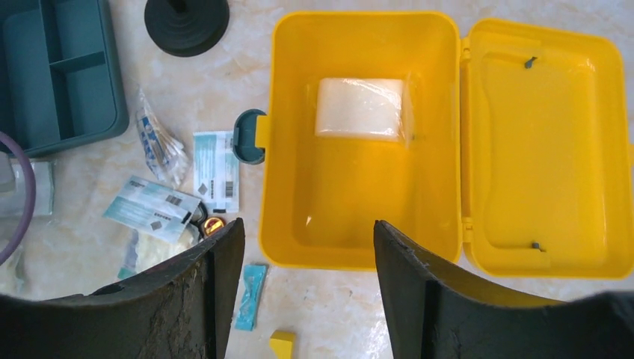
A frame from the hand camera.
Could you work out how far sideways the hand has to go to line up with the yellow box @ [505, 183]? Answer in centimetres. right by 17.1 centimetres
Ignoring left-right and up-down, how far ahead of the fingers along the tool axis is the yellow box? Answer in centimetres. 10.2 centimetres
